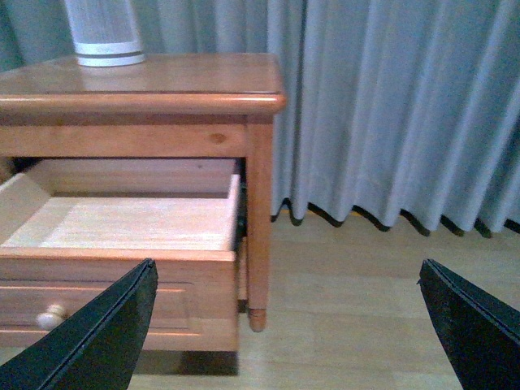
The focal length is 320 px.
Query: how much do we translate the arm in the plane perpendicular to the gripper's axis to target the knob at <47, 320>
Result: Left by 25.0 cm, down by 23.2 cm
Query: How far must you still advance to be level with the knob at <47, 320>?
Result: Approximately 16.9 cm
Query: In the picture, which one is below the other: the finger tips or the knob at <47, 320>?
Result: The knob at <47, 320>
